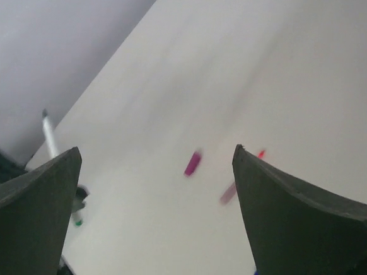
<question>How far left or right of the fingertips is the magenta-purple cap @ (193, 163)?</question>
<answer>right: 59 mm</answer>
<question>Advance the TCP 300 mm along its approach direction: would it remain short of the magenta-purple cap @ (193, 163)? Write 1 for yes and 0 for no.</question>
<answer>0</answer>
